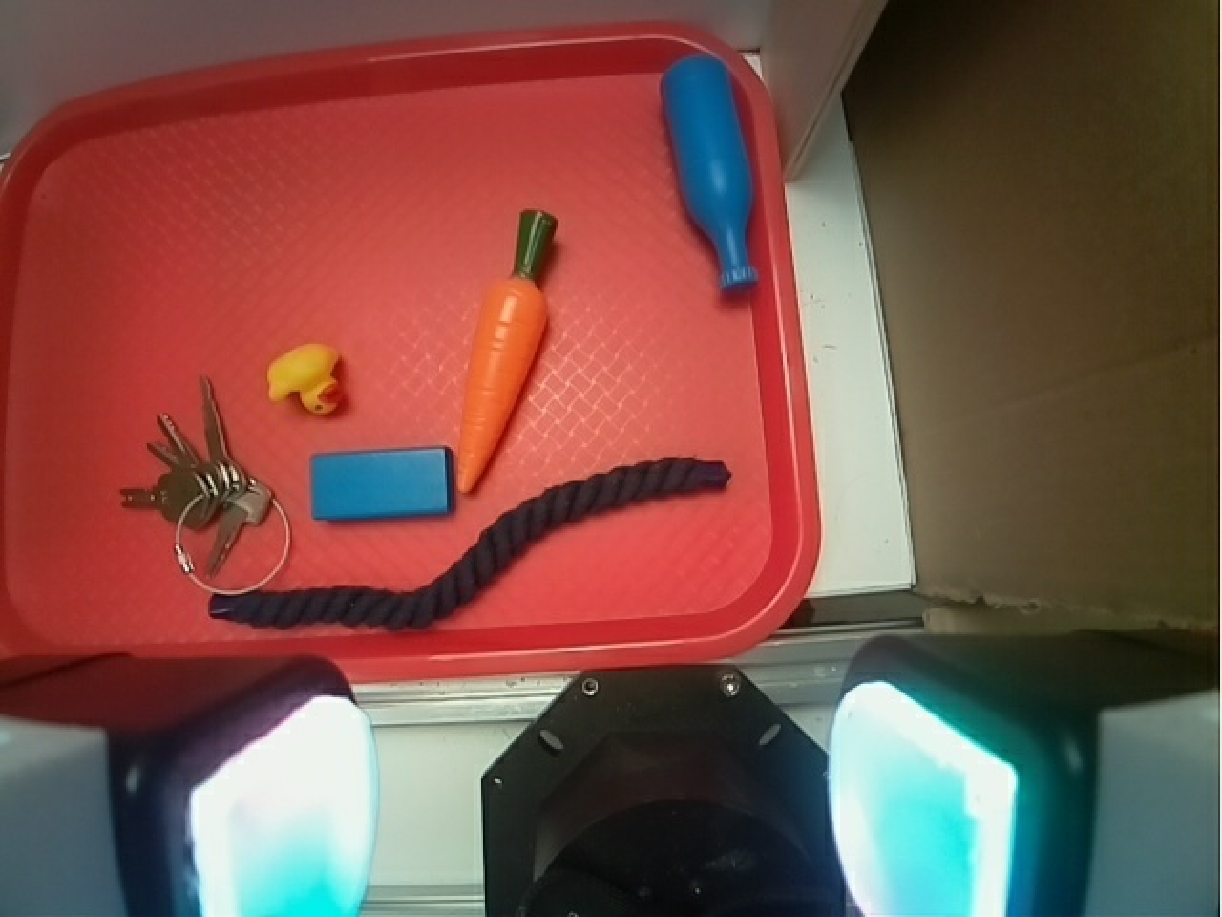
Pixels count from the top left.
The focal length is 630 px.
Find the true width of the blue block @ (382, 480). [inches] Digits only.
1.2
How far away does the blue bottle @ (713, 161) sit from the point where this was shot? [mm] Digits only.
271
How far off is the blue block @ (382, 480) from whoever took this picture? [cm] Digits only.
27.5
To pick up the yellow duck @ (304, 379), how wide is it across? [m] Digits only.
0.030
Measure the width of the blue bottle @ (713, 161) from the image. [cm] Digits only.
3.2
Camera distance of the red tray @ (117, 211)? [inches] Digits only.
11.9
